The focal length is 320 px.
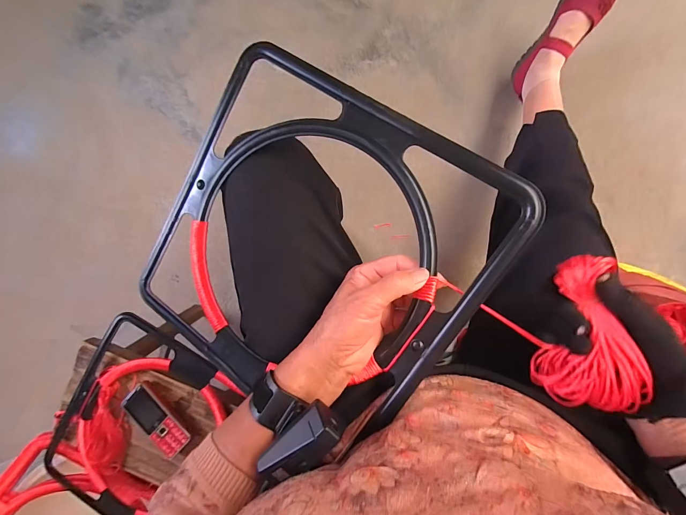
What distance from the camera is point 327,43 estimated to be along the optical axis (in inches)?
33.47

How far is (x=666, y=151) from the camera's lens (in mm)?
735

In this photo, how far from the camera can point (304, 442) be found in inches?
9.45

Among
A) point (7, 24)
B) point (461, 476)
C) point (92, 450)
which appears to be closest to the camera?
point (461, 476)

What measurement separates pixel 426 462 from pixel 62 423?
69.5 centimetres

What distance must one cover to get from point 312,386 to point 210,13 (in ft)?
3.45

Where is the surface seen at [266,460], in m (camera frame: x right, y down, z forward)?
(-0.061, 0.160, 0.250)

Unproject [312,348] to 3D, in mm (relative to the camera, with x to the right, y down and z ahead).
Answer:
(-27, 80, 278)

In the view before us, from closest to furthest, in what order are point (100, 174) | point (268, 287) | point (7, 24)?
point (268, 287) → point (100, 174) → point (7, 24)

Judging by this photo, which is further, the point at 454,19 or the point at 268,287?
the point at 454,19

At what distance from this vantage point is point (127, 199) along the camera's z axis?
995mm

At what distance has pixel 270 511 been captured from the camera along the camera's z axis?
0.20 metres

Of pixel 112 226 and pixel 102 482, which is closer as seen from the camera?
pixel 102 482

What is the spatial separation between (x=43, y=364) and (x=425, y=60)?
2019 mm

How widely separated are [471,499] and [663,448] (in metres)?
0.22

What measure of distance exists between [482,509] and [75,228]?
131.9 cm

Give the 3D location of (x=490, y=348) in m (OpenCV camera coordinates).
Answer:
(0.191, 0.117, 0.409)

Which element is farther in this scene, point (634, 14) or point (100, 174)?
point (100, 174)

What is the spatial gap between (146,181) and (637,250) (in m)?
1.33

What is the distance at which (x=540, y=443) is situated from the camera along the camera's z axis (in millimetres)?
241

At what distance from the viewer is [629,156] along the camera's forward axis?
744 millimetres

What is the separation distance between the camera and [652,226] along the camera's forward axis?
2.400ft

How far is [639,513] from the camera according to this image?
180 mm
